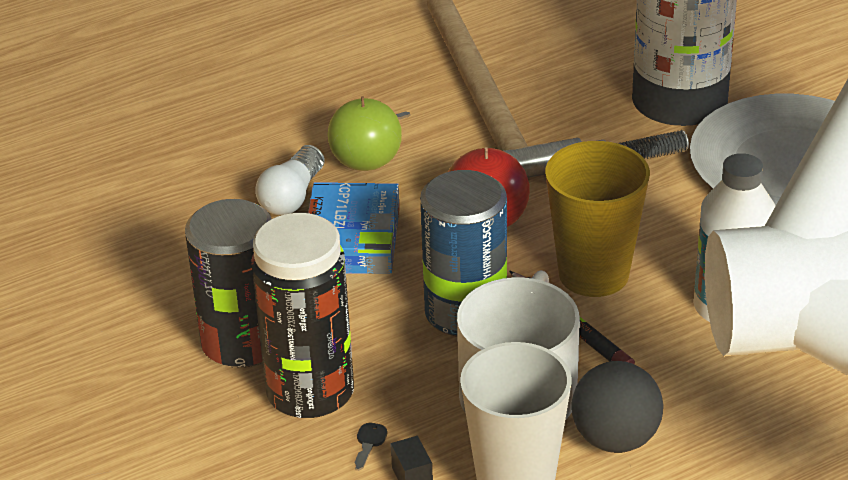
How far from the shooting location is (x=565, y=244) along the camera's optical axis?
1.477m

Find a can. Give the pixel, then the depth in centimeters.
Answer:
(226,279), 139.0 centimeters

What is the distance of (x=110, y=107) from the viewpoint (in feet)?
5.696

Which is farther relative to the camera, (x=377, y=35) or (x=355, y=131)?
(x=377, y=35)

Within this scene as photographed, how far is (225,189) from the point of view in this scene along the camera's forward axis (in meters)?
1.632

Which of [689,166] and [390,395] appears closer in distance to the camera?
[390,395]

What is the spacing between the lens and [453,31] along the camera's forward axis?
177.5 centimetres

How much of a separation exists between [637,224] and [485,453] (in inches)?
10.95

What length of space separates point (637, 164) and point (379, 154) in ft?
0.821

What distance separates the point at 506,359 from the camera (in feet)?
4.281

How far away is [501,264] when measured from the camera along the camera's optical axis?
56.71 inches

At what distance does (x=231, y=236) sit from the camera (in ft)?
4.543

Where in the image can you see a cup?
(596, 226)

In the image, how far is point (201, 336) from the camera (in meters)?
1.450

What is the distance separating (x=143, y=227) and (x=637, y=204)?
1.417ft

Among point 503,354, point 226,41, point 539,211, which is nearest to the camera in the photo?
point 503,354

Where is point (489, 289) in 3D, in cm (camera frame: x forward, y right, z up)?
(140.2, 4.9, -3.7)

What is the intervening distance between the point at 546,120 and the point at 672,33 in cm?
14.6

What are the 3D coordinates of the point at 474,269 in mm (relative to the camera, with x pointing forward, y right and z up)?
(1424, 39, -23)
